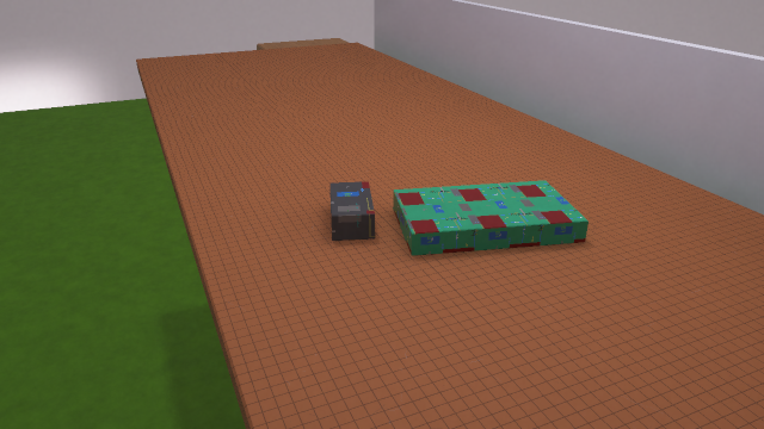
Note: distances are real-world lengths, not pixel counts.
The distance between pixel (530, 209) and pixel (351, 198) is 0.198 meters.
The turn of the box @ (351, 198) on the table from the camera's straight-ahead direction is 5 degrees.
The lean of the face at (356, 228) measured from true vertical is 0 degrees.
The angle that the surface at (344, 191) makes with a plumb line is 90 degrees.
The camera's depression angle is 26 degrees.
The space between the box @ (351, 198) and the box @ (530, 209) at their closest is 0.028 meters.
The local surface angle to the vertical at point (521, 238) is 0 degrees.
